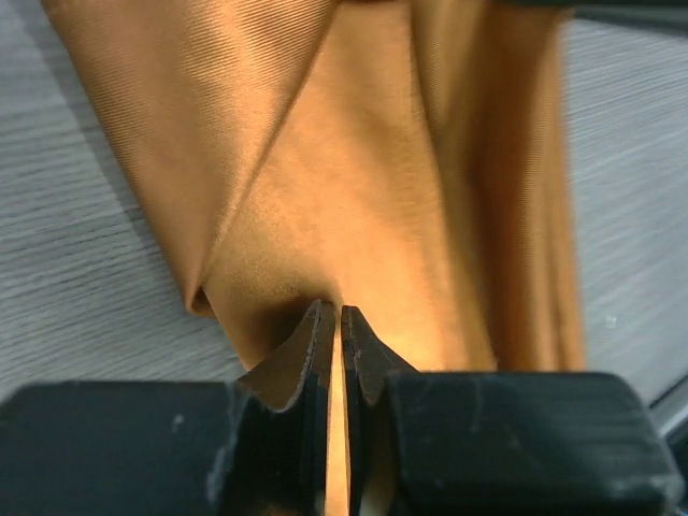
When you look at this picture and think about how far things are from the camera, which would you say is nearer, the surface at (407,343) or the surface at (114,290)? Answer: the surface at (114,290)
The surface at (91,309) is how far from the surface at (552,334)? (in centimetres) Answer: 21.3 centimeters
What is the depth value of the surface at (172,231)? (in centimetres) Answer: 12.3 centimeters
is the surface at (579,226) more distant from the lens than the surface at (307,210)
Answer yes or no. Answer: yes
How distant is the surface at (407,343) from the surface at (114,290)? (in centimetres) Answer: 11.6 centimeters
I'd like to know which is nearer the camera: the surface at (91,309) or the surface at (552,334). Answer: the surface at (91,309)
